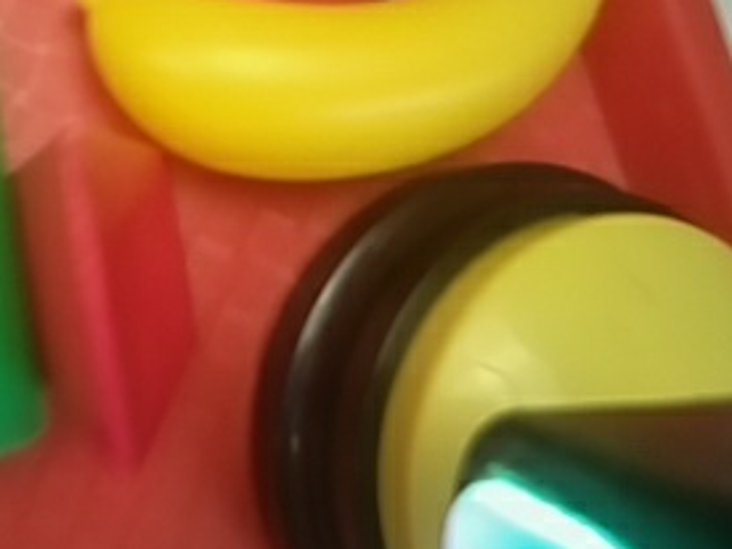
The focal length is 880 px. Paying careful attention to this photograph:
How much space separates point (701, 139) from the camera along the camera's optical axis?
16.2 cm

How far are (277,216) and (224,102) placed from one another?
0.027 meters

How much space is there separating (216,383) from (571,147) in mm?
78

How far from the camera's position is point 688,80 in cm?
16.0

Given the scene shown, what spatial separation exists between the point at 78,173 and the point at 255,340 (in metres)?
0.057

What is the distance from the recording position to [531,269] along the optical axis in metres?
0.126

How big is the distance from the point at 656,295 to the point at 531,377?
0.075ft

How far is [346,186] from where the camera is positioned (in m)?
0.149

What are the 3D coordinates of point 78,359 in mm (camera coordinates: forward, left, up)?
(95, 32, -10)

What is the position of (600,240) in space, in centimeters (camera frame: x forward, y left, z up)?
(13.1, -3.2, 0.5)

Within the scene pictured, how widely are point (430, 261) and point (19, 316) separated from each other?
5.9cm

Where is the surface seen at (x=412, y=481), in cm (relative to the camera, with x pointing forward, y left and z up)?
(12.0, -0.6, -2.7)

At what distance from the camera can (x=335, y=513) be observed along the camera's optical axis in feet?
0.432

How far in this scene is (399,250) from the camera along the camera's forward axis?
136 millimetres

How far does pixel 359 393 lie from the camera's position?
127 millimetres

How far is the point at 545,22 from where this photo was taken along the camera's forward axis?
5.44 inches

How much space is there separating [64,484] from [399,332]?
55 mm

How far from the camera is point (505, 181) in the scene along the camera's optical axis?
5.65 inches
